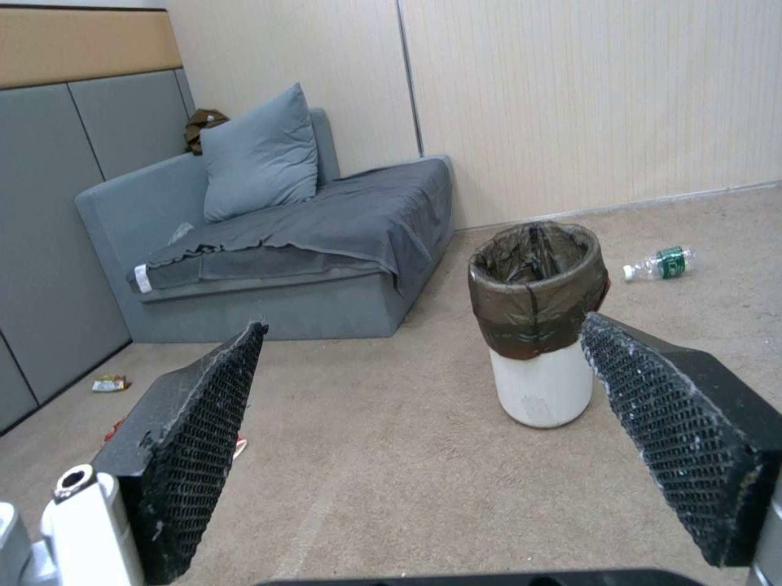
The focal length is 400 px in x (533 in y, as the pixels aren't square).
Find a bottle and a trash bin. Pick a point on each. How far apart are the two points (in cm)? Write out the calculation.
Bottle: at (672, 261), depth ≈ 111.2 cm
Trash bin: at (550, 290), depth ≈ 71.4 cm
Gap across the image ≈ 51.2 cm
Depth gap = 111.2 - 71.4 = 39.8 cm
Distance = sqrt(gap across the image^2 + depth gap^2) = sqrt(51.2^2 + 39.8^2) = 64.8 cm
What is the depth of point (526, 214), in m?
1.790
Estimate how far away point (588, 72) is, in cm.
150.8
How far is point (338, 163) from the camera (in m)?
2.050
